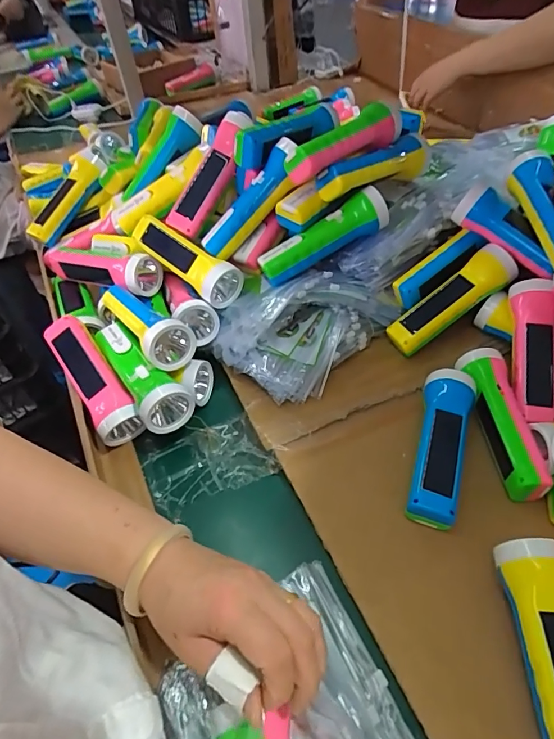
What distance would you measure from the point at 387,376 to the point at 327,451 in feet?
0.398

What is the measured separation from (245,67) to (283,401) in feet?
3.673

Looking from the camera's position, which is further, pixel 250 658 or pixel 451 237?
pixel 451 237

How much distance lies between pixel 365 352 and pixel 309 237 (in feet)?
0.508

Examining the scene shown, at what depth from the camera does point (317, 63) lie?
1.338m

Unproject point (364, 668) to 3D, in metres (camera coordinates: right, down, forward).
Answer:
(0.068, 0.230, 0.336)

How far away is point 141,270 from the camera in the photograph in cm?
58.6

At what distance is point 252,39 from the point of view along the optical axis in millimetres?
1251

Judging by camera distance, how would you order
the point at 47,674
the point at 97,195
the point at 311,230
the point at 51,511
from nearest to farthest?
the point at 47,674, the point at 51,511, the point at 311,230, the point at 97,195

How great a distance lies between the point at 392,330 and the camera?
536 mm

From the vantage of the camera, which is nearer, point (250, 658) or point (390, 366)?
point (250, 658)

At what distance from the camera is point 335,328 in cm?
52.7

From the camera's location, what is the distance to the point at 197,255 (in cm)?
54.3

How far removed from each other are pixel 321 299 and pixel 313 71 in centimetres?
114.2

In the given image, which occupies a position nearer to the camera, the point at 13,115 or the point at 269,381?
the point at 269,381

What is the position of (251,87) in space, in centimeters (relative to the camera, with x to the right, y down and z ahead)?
(-6.8, -78.6, 122.8)

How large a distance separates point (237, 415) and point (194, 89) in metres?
1.085

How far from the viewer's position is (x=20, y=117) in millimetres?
1167

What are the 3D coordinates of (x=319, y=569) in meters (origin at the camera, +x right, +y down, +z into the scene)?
(0.039, 0.179, 0.391)

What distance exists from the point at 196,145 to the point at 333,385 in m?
0.412

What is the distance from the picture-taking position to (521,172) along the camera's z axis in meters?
0.502

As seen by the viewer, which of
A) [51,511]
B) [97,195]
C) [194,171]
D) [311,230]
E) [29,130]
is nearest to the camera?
[51,511]

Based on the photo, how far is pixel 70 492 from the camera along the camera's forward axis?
1.136 feet
